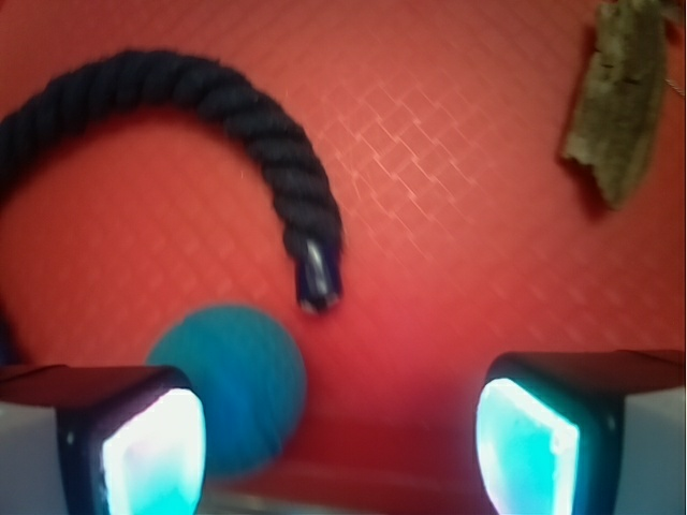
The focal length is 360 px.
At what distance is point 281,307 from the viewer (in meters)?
0.11

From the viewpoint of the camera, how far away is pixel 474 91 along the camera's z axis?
0.11m

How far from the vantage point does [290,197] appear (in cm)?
9.8

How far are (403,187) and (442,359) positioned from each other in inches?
2.11

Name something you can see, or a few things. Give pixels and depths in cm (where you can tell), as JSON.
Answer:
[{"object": "navy rope", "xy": [247, 117]}, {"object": "ball", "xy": [237, 384], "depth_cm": 7.7}]

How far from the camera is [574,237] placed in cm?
10.3

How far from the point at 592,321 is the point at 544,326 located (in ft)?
0.05

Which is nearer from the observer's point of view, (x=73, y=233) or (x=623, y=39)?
(x=623, y=39)

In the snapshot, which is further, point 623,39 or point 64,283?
point 64,283

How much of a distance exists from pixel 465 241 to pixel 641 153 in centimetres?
5.5

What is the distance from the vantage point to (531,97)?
0.11 m

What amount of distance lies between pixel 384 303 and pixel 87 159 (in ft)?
0.37

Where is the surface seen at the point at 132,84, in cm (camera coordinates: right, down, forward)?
(-5.9, -5.5, 10.4)

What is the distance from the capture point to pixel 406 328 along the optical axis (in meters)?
0.11

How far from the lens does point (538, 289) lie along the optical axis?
10.3 centimetres

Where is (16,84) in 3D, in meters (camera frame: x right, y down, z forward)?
(-0.119, -0.069, 0.121)

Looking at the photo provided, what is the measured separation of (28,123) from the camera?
107 mm
